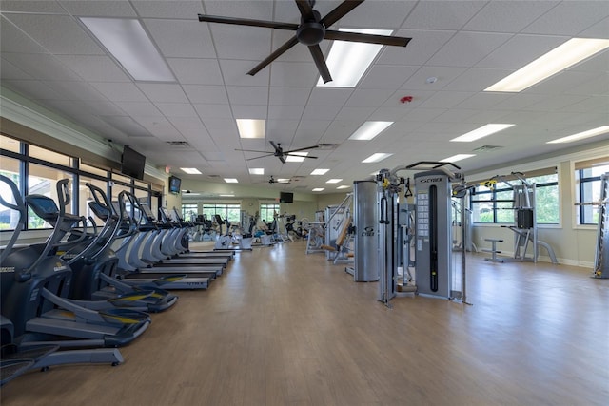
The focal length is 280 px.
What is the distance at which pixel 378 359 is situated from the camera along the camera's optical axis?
222 cm

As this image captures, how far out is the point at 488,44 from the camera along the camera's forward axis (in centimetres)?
290

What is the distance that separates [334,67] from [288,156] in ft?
15.2

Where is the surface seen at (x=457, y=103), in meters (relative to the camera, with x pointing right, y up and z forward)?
(2.35, 1.54, 4.33)

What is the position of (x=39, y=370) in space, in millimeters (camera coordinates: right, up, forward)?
(-1929, -1219, 2043)

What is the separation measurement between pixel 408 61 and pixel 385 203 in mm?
1748

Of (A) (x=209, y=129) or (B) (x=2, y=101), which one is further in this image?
(A) (x=209, y=129)

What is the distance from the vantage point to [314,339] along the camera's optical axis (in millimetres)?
2586

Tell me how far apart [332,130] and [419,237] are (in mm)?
2721

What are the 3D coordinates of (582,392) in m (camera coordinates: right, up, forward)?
(1.80, -1.22, 1.82)

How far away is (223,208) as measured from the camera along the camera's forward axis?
19.2m

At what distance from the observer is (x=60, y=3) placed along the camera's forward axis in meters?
2.34

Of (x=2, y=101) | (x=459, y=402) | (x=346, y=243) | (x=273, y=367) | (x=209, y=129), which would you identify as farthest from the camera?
(x=346, y=243)

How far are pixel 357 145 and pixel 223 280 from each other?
433cm

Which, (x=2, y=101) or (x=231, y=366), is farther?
(x=2, y=101)

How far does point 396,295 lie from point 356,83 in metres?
3.02

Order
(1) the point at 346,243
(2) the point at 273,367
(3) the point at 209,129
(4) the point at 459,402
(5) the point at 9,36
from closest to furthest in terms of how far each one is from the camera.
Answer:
(4) the point at 459,402
(2) the point at 273,367
(5) the point at 9,36
(3) the point at 209,129
(1) the point at 346,243

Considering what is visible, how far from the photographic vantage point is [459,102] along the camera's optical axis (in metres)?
4.30

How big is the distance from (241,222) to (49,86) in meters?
8.76

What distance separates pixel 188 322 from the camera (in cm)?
301

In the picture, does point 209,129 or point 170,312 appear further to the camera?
point 209,129

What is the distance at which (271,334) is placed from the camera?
8.87ft

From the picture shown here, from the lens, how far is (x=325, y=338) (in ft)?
8.55
